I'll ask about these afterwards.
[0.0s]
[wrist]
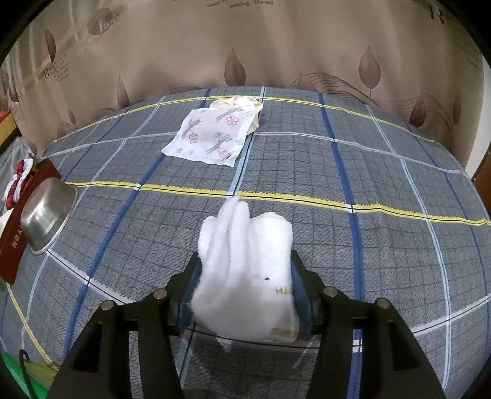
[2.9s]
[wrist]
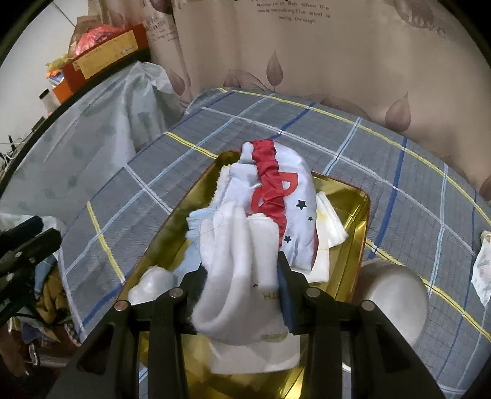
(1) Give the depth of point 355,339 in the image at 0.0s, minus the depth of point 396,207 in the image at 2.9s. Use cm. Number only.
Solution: -11.2
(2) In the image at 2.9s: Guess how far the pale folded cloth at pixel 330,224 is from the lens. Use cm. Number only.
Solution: 17.2
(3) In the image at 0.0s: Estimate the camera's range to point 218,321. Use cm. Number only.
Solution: 7.2
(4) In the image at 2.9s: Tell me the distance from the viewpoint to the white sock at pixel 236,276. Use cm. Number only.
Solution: 9.0
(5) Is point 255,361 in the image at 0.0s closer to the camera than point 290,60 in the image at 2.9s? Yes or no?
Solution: yes
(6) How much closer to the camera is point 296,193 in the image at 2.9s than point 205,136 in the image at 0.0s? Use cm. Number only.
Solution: 5.1
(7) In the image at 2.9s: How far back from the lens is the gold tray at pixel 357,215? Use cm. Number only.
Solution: 17.5
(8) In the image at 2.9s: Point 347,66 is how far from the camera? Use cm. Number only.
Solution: 23.2
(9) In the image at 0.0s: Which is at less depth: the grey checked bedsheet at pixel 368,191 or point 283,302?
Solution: point 283,302
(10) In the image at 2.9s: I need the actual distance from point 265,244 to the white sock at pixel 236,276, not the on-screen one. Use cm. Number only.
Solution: 2.8
